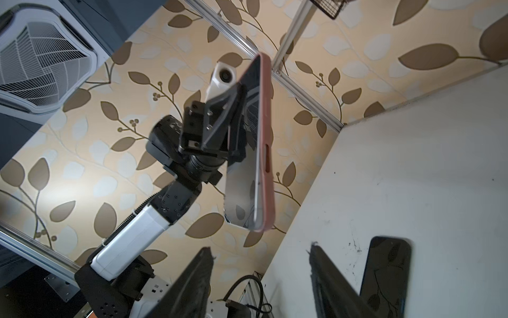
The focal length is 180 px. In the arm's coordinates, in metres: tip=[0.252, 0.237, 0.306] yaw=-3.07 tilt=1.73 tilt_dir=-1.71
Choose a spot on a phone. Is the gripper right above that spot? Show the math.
Phone: at (383, 288)
Going straight down, the gripper lands: below the image
Gap right in the image ≈ -0.034 m
Gap up in the image ≈ 0.174 m
Image right, in the arm's axes = (cos(yaw), sin(yaw)) = (cos(-3.07), sin(-3.07)) = (-0.997, -0.072)
Image up, in the arm's axes = (-sin(yaw), cos(yaw)) = (0.072, -0.997)
Move = gap right · image right + gap up · image up = -0.034 · (-0.997, -0.072) + 0.174 · (0.072, -0.997) = (0.046, -0.171) m
Target = tip + move = (0.252, 0.237) + (0.046, -0.171) = (0.298, 0.066) m
Distance to move = √(0.046² + (-0.171)²) = 0.177 m
Lined up (within 0.02 m)? 0.177 ≥ 0.02, so no
